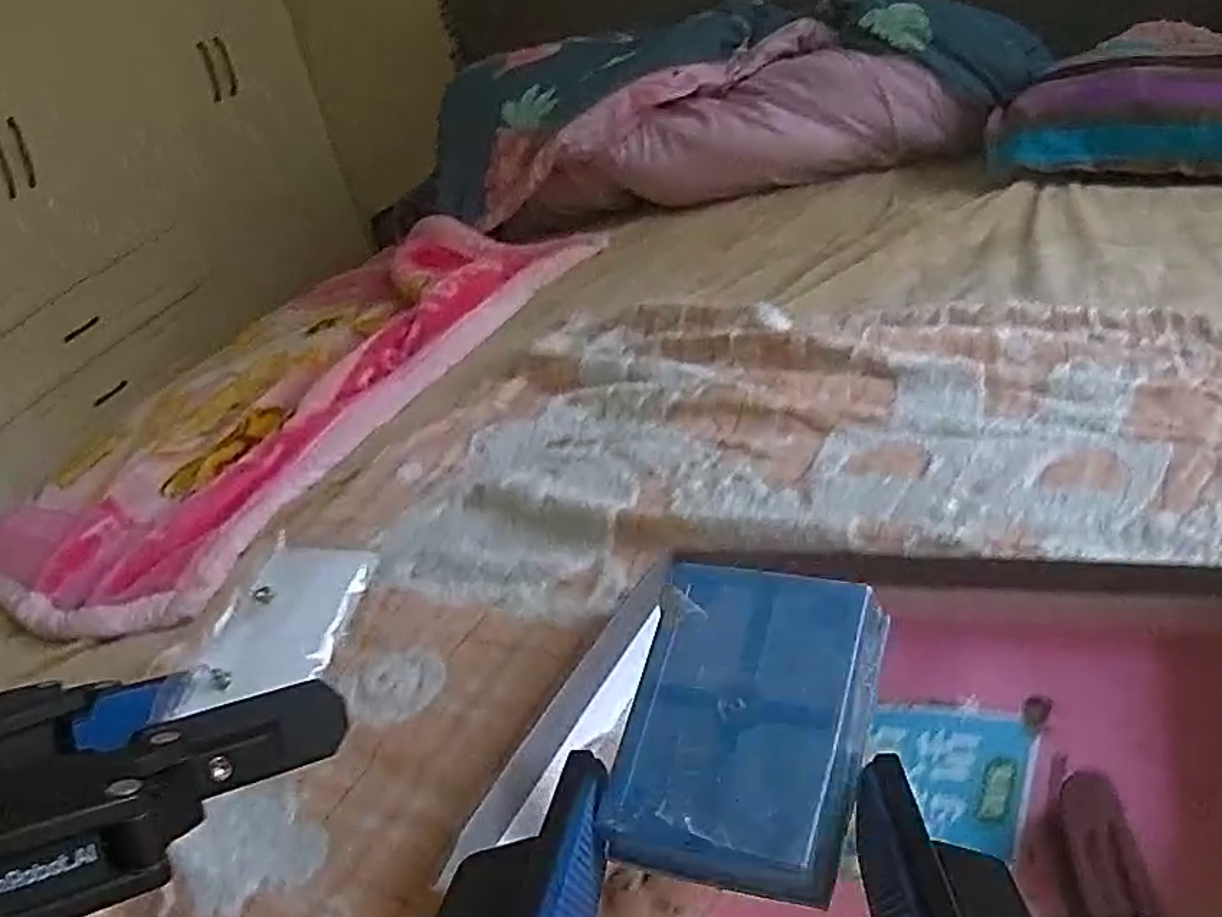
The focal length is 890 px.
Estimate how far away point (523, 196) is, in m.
1.320
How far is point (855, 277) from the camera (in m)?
0.865
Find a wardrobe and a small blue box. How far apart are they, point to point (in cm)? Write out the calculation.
Wardrobe: pixel (79, 157), depth ≈ 174.3 cm
Small blue box: pixel (736, 775), depth ≈ 10.7 cm
Gap across the image ≈ 211.9 cm
Depth gap = 174.3 - 10.7 = 163.6 cm
Straight-line distance = sqrt(gap across the image^2 + depth gap^2) = sqrt(211.9^2 + 163.6^2) = 267.7 cm
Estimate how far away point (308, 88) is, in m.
2.441
